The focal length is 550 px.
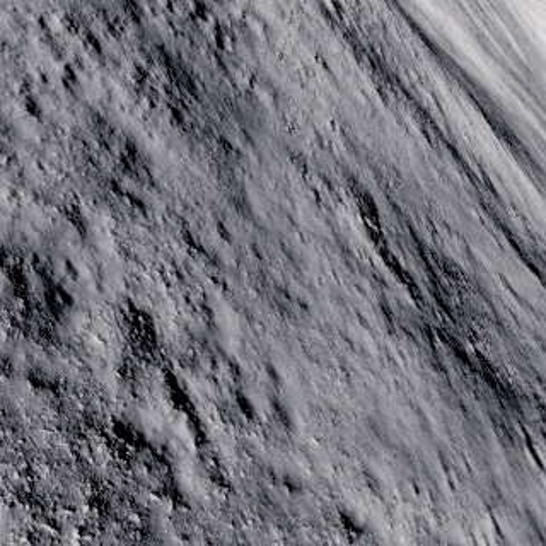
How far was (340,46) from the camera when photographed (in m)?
25.3

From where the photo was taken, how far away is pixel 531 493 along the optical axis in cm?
1401

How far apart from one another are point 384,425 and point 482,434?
4013mm

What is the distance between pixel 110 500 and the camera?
754cm

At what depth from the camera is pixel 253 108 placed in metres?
16.2

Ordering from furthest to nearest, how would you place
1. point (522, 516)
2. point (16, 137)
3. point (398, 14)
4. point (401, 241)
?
point (398, 14) → point (401, 241) → point (522, 516) → point (16, 137)

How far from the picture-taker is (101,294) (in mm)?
9259

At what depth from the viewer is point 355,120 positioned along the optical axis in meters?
21.5

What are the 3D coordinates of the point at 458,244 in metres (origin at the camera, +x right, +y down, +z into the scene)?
(7.74, -1.18, 21.66)

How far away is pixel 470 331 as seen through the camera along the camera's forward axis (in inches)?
681

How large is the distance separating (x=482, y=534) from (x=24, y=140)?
11717mm

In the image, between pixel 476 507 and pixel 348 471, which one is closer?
pixel 348 471

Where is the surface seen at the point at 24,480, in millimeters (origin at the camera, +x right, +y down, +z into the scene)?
(-2661, 2266, 7100)

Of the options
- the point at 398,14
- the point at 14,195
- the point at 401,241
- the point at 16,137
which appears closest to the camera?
the point at 14,195

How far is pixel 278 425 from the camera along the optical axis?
9917 millimetres

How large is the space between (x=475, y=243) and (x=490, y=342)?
6.88m

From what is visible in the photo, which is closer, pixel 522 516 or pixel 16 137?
pixel 16 137

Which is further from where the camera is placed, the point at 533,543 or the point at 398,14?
the point at 398,14

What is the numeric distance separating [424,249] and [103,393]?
1335 cm

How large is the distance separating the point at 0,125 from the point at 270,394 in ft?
20.9

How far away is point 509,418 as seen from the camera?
51.2 ft

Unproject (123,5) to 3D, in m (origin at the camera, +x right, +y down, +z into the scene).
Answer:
(-3.70, -6.90, 14.41)

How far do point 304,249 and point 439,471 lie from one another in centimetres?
600
